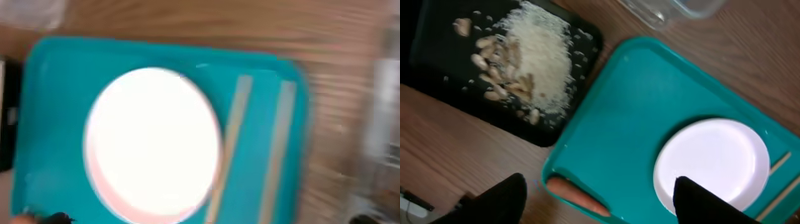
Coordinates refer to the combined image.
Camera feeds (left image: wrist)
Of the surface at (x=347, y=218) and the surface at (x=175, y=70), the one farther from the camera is the surface at (x=175, y=70).
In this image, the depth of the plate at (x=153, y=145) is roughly 41cm.
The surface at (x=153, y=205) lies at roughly 40cm from the camera.
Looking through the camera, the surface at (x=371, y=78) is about 30cm away.
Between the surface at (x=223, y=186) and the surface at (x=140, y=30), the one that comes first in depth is the surface at (x=223, y=186).
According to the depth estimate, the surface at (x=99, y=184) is 43cm from the camera.
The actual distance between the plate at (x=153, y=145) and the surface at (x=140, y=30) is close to 15cm.
